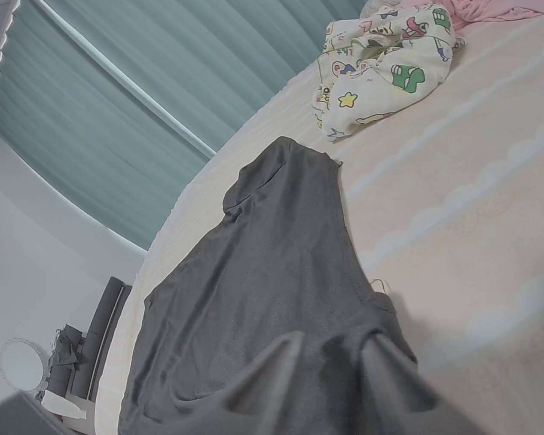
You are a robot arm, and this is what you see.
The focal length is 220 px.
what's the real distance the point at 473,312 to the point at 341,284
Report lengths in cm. 8.8
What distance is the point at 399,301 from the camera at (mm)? 112
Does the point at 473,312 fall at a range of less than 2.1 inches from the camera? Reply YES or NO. NO
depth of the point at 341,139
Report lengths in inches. 10.8
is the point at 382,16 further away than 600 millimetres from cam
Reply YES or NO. NO
